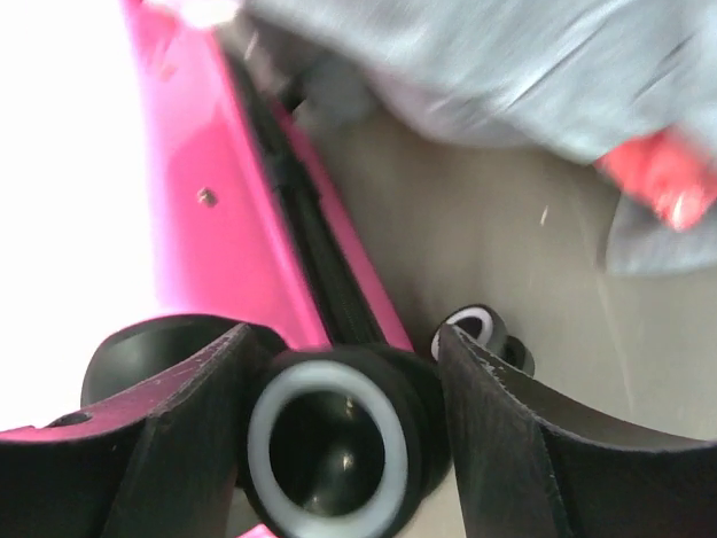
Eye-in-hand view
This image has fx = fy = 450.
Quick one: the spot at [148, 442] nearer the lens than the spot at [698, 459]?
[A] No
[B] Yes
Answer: A
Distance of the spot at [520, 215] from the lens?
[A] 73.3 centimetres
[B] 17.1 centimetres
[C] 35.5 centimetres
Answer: C
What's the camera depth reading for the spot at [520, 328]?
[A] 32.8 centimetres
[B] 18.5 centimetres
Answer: A
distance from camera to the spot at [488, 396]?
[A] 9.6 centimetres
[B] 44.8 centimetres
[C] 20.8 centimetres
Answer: A
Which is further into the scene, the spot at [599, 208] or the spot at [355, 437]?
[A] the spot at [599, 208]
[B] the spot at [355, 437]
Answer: A
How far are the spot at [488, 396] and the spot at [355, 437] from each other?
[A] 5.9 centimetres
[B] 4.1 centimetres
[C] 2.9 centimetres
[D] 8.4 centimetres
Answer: B
